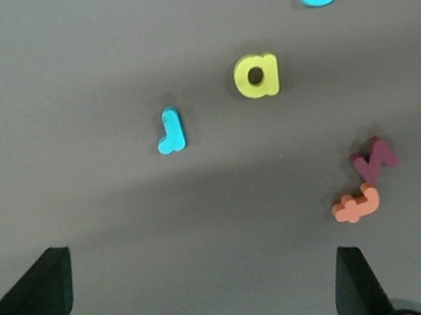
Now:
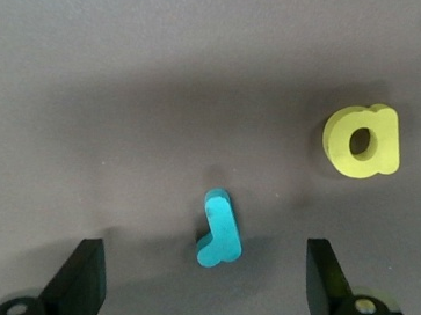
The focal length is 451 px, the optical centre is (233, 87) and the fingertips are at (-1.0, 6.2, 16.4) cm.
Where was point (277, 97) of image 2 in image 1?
[205, 50]
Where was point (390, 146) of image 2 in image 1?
[272, 78]
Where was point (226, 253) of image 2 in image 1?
[176, 145]
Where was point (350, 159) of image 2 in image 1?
[249, 86]
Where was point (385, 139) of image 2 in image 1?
[269, 73]
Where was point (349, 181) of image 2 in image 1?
[249, 100]
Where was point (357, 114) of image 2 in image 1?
[252, 58]
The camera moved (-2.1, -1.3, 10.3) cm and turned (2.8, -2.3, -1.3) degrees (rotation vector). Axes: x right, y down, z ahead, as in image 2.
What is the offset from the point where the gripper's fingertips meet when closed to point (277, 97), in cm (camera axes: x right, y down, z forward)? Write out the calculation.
Match in image 1: (205, 50)
Lens distortion: small
With the camera's turn undone = (205, 50) rotated by (-2.8, 2.3, 1.3) degrees = (224, 72)
Disparity in x = 224 - 277 = -53 px
Pixels from centre = 224 - 233 = -9 px
Depth = (focal length × move right - pixels from centre × move ahead) / disparity = (451 × (-2.1) - (-9) × 10.3) / (-53) = (-947.1 - (-92.7)) / (-53) = -854.4 / (-53) = 16.1 cm
Right of the camera = (x - centre x) × depth / focal length = (277 - 233) × 16.1 / 451 = 1.6 cm
Down from the camera = (y - centre y) × depth / focal length = (97 - 87) × 16.1 / 451 = 0.4 cm
From the fingertips = (right, down, depth) - fingertips = (1.6, 0.4, 16.1) - (-1.0, 6.2, 16.4) = (2.6, -5.8, -0.3) cm
Between the fingers? no
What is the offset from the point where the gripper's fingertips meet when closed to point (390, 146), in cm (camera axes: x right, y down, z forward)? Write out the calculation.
Match in image 1: (272, 78)
Lens distortion: small
With the camera's turn undone = (272, 78) rotated by (-2.8, 2.3, 1.3) degrees = (290, 101)
Disparity in x = 290 - 390 = -100 px
Pixels from centre = 290 - 233 = 57 px
Depth = (focal length × move right - pixels from centre × move ahead) / disparity = (451 × (-2.1) - 57 × 10.3) / (-100) = (-947.1 - 587.1) / (-100) = -1534.2 / (-100) = 15.3 cm
Right of the camera = (x - centre x) × depth / focal length = (390 - 233) × 15.3 / 451 = 5.3 cm
Down from the camera = (y - centre y) × depth / focal length = (146 - 87) × 15.3 / 451 = 2.0 cm
From the fingertips = (right, down, depth) - fingertips = (5.3, 2.0, 15.3) - (-1.0, 6.2, 16.4) = (6.3, -4.2, -1.1) cm
Between the fingers? no
